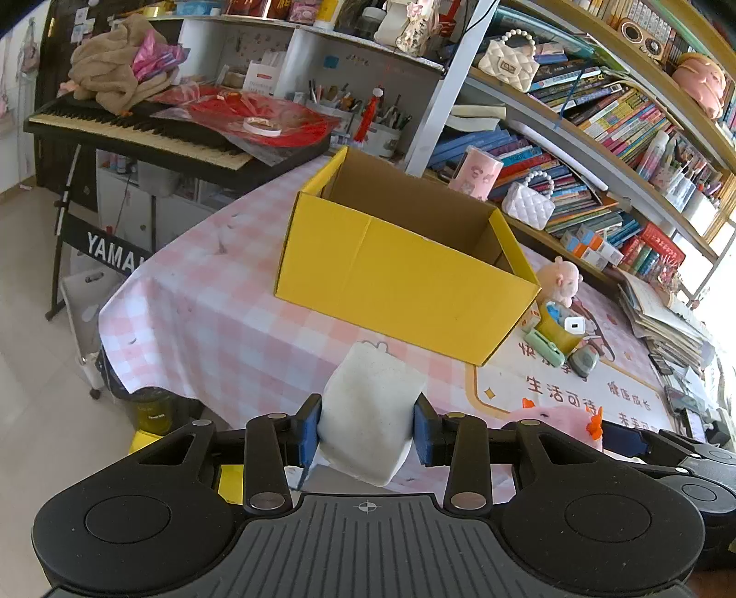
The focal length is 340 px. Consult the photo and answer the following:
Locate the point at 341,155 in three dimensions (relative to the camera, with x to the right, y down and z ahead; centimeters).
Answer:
(-3.6, -21.0, 40.9)

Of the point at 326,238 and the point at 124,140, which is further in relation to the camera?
the point at 124,140

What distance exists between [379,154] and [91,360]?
1053 millimetres

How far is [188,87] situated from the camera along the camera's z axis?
0.678 m

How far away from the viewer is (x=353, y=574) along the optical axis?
0.042m

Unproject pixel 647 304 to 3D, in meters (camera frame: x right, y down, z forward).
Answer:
(0.656, -0.032, 0.615)

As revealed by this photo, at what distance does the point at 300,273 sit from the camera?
319mm

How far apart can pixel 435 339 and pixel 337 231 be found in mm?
150

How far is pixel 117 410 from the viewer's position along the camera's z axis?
0.818m

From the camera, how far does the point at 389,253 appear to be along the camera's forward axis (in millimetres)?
296

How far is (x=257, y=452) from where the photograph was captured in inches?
3.07

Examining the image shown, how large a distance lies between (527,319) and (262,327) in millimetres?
363

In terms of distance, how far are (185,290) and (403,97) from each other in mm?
873

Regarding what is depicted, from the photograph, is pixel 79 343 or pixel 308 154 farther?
pixel 79 343

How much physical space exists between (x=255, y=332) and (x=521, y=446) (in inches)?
10.50

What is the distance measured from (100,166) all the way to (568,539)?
1.584 metres

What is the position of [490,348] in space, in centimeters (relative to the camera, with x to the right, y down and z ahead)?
(13.0, 3.4, 35.4)

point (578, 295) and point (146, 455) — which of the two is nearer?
point (146, 455)

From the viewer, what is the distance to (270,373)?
12.95 inches

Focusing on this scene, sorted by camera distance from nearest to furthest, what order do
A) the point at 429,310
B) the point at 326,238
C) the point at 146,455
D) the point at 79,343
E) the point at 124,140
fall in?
the point at 146,455, the point at 326,238, the point at 429,310, the point at 124,140, the point at 79,343

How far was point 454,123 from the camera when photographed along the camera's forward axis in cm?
69.4

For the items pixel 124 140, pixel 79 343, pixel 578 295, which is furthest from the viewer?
pixel 79 343

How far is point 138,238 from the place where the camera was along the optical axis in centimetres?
108.1
